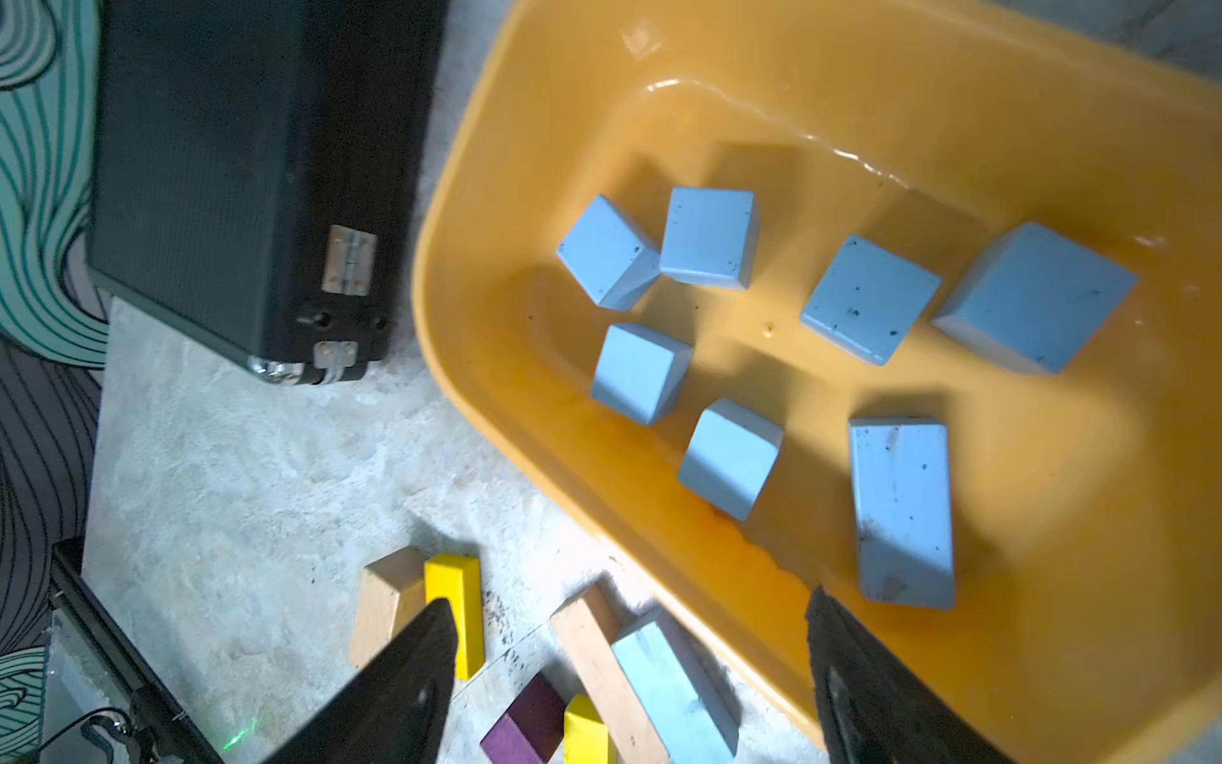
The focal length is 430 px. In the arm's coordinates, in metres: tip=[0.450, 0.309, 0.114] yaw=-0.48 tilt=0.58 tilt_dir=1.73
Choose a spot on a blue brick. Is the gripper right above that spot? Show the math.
Blue brick: at (901, 465)
Going straight down, the gripper lands at: (695, 519)
Gap right in the image ≈ 0.070 m
Gap up in the image ≈ 0.022 m
Image right, in the arm's axes = (cos(yaw), sin(yaw)) = (cos(-0.48), sin(-0.48)) = (0.887, -0.462)
Image up, in the arm's axes = (-sin(yaw), cos(yaw)) = (0.462, 0.887)
Move = gap right × image right + gap up × image up = 0.070 × (0.887, -0.462) + 0.022 × (0.462, 0.887) = (0.072, -0.013) m
Target = tip + move = (0.450, 0.309) + (0.072, -0.013) = (0.522, 0.296) m
Length of the move = √(0.072² + (-0.013)²) = 0.073 m
Lined up (within 0.02 m)? 0.073 ≥ 0.02, so no
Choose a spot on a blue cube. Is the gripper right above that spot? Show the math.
Blue cube: at (710, 240)
Going straight down, the gripper lands at: (695, 519)
Gap right in the image ≈ 0.006 m
Gap up in the image ≈ 0.096 m
Image right, in the arm's axes = (cos(yaw), sin(yaw)) = (cos(-0.48), sin(-0.48)) = (0.887, -0.462)
Image up, in the arm's axes = (-sin(yaw), cos(yaw)) = (0.462, 0.887)
Move = gap right × image right + gap up × image up = 0.006 × (0.887, -0.462) + 0.096 × (0.462, 0.887) = (0.050, 0.082) m
Target = tip + move = (0.450, 0.309) + (0.050, 0.082) = (0.500, 0.391) m
Length of the move = √(0.050² + 0.082²) = 0.096 m
Lined up (within 0.02 m)? 0.096 ≥ 0.02, so no
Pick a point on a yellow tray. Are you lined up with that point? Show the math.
Yellow tray: at (910, 123)
Going straight down, the gripper lands at: (695, 519)
Gap right in the image ≈ 0.069 m
Gap up in the image ≈ 0.127 m
Image right, in the arm's axes = (cos(yaw), sin(yaw)) = (cos(-0.48), sin(-0.48)) = (0.887, -0.462)
Image up, in the arm's axes = (-sin(yaw), cos(yaw)) = (0.462, 0.887)
Move = gap right × image right + gap up × image up = 0.069 × (0.887, -0.462) + 0.127 × (0.462, 0.887) = (0.120, 0.081) m
Target = tip + move = (0.450, 0.309) + (0.120, 0.081) = (0.570, 0.390) m
Length of the move = √(0.120² + 0.081²) = 0.145 m
Lined up (within 0.02 m)? 0.145 ≥ 0.02, so no
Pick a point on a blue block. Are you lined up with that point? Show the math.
Blue block: at (872, 295)
Going straight down, the gripper lands at: (695, 519)
Gap right in the image ≈ 0.057 m
Gap up in the image ≈ 0.074 m
Image right, in the arm's axes = (cos(yaw), sin(yaw)) = (cos(-0.48), sin(-0.48)) = (0.887, -0.462)
Image up, in the arm's axes = (-sin(yaw), cos(yaw)) = (0.462, 0.887)
Move = gap right × image right + gap up × image up = 0.057 × (0.887, -0.462) + 0.074 × (0.462, 0.887) = (0.085, 0.039) m
Target = tip + move = (0.450, 0.309) + (0.085, 0.039) = (0.535, 0.348) m
Length of the move = √(0.085² + 0.039²) = 0.094 m
Lined up (within 0.02 m)? 0.094 ≥ 0.02, so no
